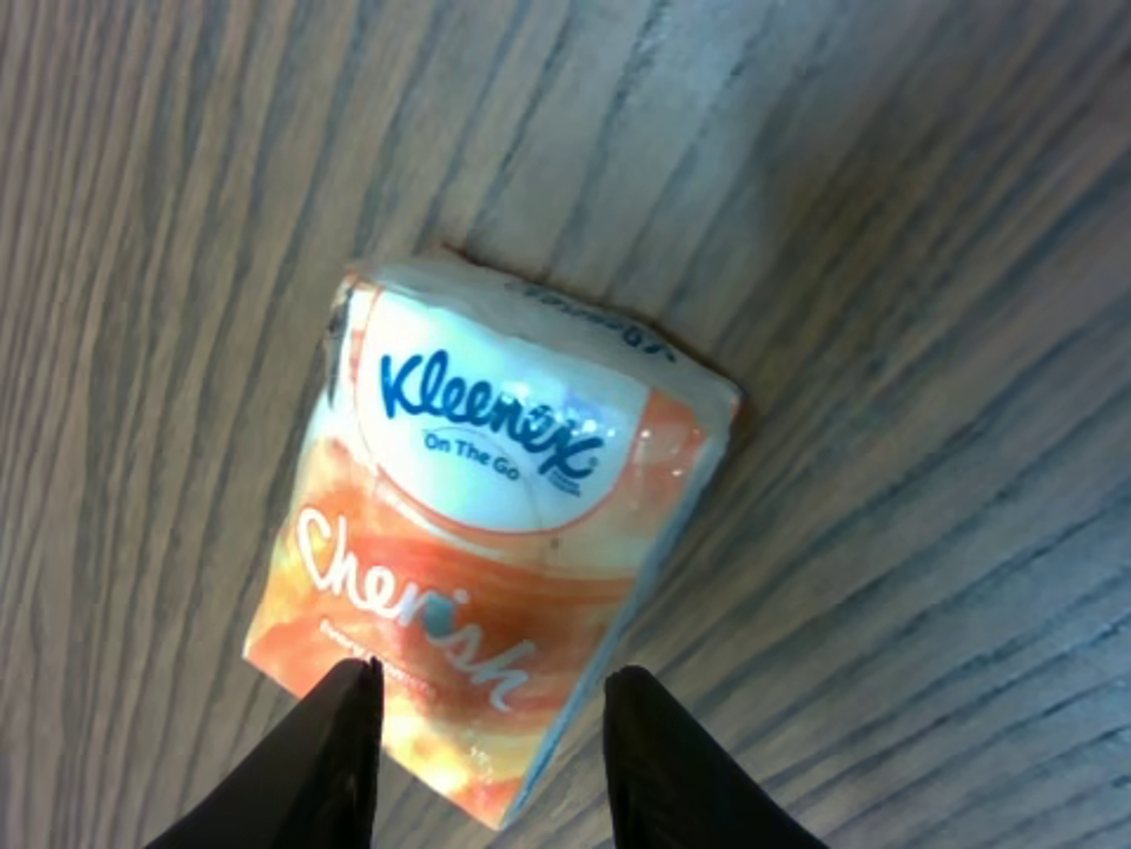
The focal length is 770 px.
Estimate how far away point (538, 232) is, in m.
0.111
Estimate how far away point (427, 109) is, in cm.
11.2
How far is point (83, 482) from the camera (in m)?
0.173
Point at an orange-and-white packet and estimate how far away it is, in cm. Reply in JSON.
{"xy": [517, 435], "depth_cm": 9.3}
